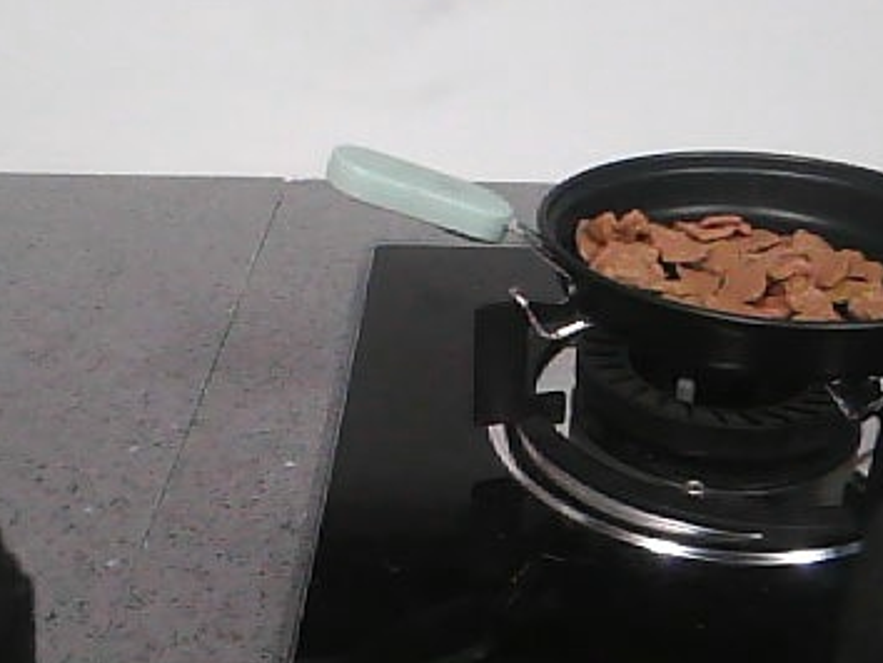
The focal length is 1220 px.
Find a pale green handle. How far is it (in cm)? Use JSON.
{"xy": [387, 183], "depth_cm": 39.6}
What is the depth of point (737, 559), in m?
0.41
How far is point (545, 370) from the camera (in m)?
0.47
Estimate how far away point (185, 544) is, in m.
0.42
